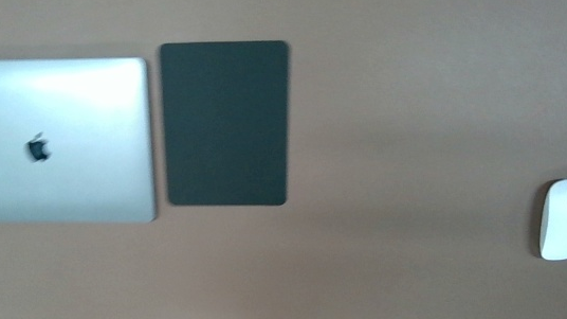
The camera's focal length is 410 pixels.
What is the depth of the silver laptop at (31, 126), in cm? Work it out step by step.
Actual span: about 21.2 cm
Edges: (31, 60), (33, 220)
Apparent span = sqrt((33 - 31)^2 + (220 - 60)^2) = 160 px
Distance from the camera = focal length * actual span / apparent span = 410 * 21.2 / 160 = 54.3 cm
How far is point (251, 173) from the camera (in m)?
0.549
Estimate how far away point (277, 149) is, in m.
0.539
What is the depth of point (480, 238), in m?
0.569
